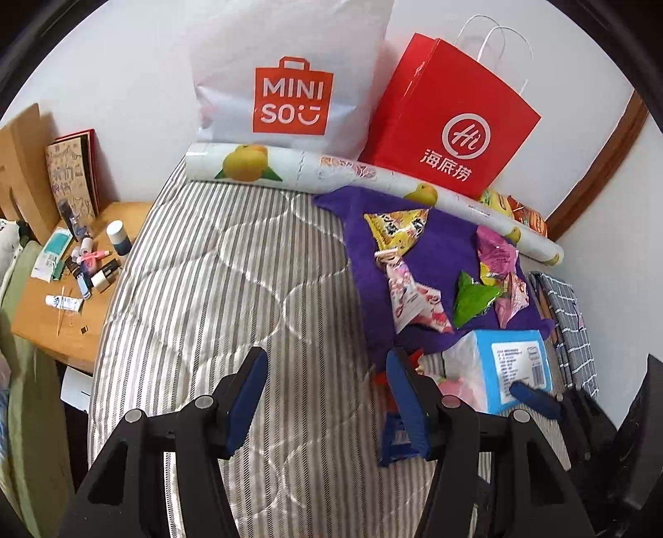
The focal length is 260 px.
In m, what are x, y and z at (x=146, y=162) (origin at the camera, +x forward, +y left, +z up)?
(0.382, 0.376, 0.261)

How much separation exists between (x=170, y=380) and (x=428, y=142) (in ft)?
1.401

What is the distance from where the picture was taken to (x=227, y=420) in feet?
0.222

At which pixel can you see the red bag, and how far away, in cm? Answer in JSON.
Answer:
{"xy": [451, 120], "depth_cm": 27.1}

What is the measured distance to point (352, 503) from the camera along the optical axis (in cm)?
15.5

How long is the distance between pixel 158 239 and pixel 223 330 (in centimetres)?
13.0

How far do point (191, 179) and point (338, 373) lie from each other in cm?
29.7

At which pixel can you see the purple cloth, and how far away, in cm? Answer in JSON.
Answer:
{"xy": [447, 244], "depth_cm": 36.6}

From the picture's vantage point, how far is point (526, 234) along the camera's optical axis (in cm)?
41.1

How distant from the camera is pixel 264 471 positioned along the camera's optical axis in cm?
15.5

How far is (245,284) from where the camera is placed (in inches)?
9.40

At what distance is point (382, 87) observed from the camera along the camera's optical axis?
1.042 ft

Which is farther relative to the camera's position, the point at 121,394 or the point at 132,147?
the point at 132,147

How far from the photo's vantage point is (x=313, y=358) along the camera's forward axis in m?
0.220

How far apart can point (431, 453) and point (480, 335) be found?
0.637 ft

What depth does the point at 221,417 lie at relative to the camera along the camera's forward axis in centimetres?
6.9

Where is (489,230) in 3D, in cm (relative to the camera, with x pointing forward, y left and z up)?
(34.1, -26.0, 9.2)

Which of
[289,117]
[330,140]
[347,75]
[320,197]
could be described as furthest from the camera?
[320,197]

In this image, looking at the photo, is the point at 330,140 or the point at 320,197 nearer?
the point at 330,140
